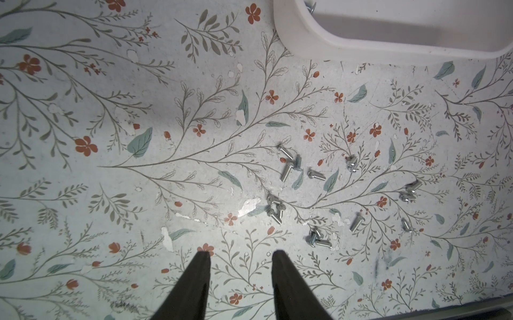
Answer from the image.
### Shift needed to aim at the storage box located at column 361, row 42, excluding any forward motion? Round it.
9 cm to the right, 10 cm up.

### Still short of the storage box located at column 361, row 42 after the jaws advance 20 cm straight ahead? Answer yes or no.
No.

